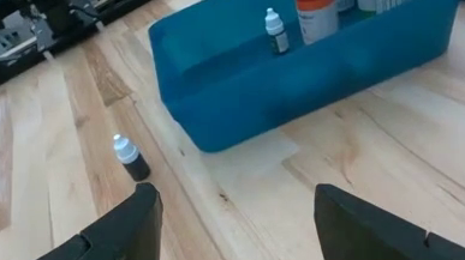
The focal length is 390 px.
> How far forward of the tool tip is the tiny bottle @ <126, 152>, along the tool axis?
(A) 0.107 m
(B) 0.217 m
B
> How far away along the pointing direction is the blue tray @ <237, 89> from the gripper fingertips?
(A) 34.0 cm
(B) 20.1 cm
B
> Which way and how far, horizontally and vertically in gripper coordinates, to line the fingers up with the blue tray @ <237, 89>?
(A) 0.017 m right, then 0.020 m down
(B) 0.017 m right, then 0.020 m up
A
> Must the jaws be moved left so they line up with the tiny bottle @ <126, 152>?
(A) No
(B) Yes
B
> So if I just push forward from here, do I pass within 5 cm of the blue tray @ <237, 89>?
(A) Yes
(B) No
A
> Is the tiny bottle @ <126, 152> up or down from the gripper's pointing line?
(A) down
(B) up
A
